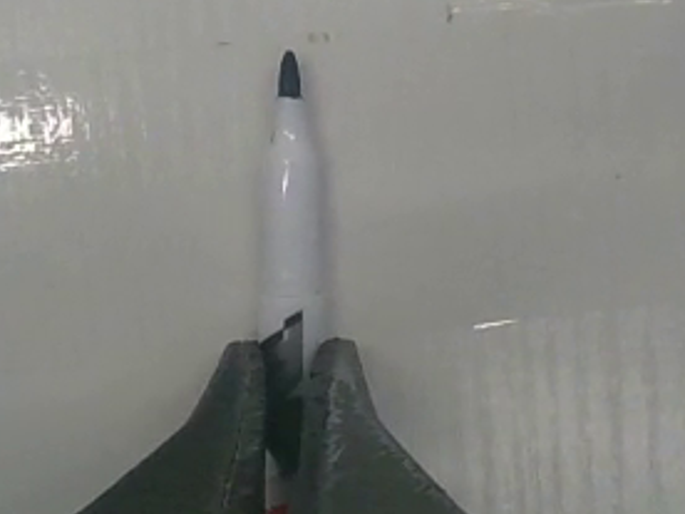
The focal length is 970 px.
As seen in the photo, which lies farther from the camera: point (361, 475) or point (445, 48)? Of point (361, 475) and point (445, 48), the more remote from the camera is point (445, 48).
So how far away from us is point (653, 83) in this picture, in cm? Point (653, 83) lies at roughly 13.9 cm from the camera.
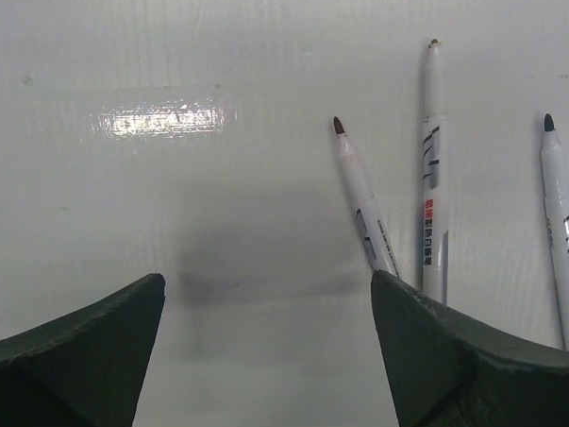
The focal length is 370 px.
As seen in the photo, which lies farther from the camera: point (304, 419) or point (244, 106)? Of point (304, 419) and point (244, 106), the more remote from the camera is point (304, 419).
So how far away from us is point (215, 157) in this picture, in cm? Point (215, 157) lies at roughly 15.3 cm from the camera.
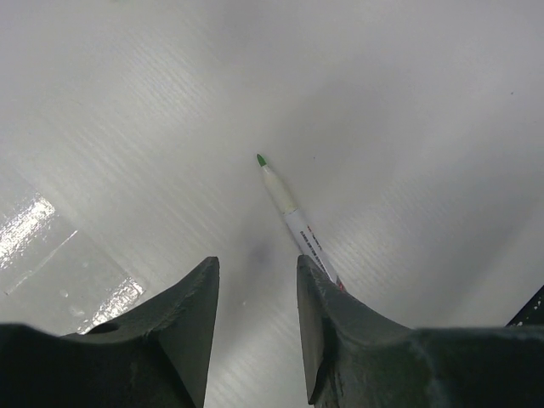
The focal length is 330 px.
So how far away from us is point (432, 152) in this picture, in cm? Point (432, 152) lies at roughly 19.2 cm from the camera.
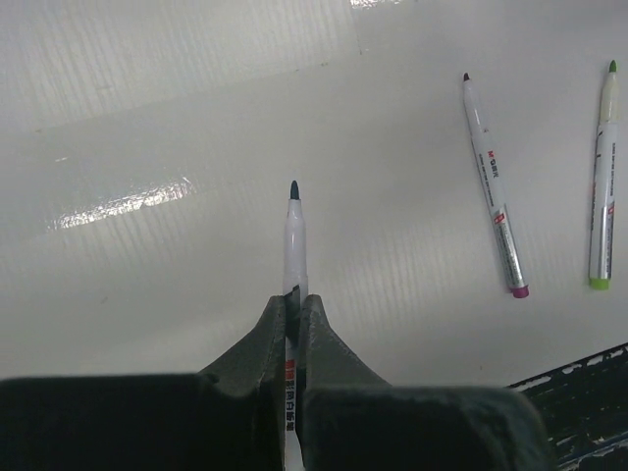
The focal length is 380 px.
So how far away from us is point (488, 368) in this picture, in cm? Point (488, 368) lies at roughly 23.5 cm from the camera.
